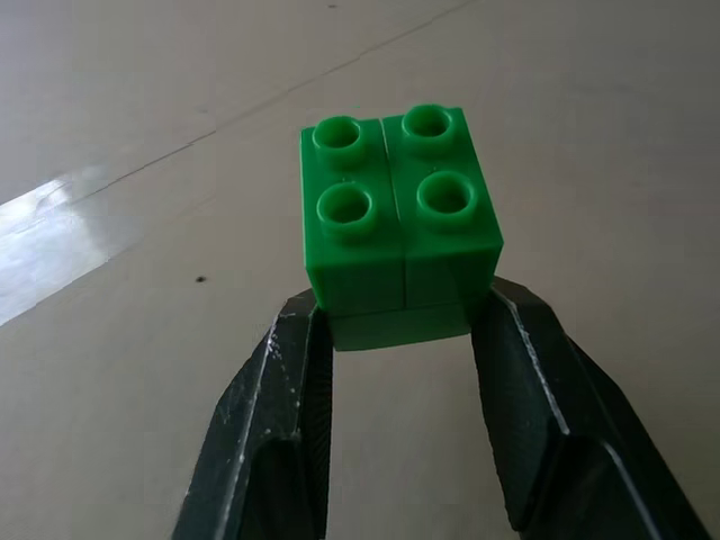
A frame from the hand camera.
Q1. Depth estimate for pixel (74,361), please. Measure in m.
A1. 0.144 metres

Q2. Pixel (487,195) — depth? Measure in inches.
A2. 3.1 inches

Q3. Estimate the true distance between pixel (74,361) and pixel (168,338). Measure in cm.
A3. 3.1 centimetres

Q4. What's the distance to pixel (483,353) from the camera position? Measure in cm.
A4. 8.9 centimetres

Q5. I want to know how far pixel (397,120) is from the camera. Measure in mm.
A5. 87 millimetres

